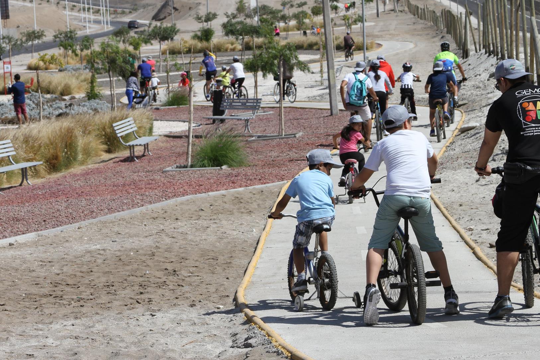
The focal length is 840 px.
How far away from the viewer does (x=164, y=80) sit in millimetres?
44631

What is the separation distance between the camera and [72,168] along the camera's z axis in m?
19.2

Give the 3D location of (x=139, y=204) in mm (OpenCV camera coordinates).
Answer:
(-2102, 394, 13644)

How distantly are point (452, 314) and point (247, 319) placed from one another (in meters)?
1.74

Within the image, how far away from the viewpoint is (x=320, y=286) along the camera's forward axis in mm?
7339

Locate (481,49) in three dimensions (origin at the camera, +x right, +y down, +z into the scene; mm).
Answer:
(8977, -5536, 35581)

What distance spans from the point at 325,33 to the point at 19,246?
16.0 meters

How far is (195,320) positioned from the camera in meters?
7.63

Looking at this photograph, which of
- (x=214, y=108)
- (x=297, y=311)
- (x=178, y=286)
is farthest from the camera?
(x=214, y=108)

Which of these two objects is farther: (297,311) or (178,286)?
(178,286)

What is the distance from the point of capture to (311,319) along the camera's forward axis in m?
7.12

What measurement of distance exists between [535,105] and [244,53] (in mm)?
56637

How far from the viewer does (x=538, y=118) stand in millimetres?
6025

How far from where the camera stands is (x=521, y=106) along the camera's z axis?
6061 millimetres

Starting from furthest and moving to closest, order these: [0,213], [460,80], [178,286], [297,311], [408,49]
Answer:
1. [408,49]
2. [460,80]
3. [0,213]
4. [178,286]
5. [297,311]

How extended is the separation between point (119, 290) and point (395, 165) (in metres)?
3.71

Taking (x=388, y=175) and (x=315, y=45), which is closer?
(x=388, y=175)

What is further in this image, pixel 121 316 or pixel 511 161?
pixel 121 316

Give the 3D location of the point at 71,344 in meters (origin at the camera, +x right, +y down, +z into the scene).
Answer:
(-1.65, 1.36, 7.02)

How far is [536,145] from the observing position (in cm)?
600

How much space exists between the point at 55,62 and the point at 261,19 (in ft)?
49.6

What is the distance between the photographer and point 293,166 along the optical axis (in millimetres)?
16712

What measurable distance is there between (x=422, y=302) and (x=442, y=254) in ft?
1.50
